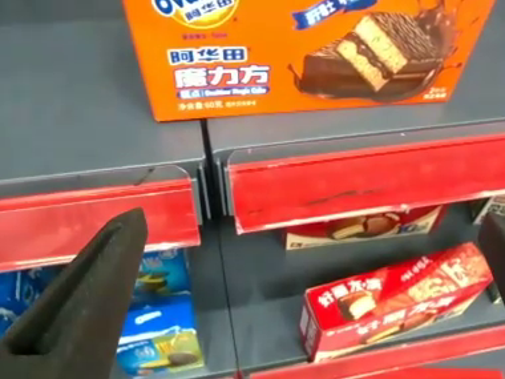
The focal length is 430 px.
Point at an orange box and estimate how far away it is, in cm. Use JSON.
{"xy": [241, 56], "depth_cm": 23.2}
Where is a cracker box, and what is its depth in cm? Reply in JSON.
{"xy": [380, 303], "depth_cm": 53.5}
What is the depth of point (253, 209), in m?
0.26
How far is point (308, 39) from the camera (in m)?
0.23
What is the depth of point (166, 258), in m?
0.56
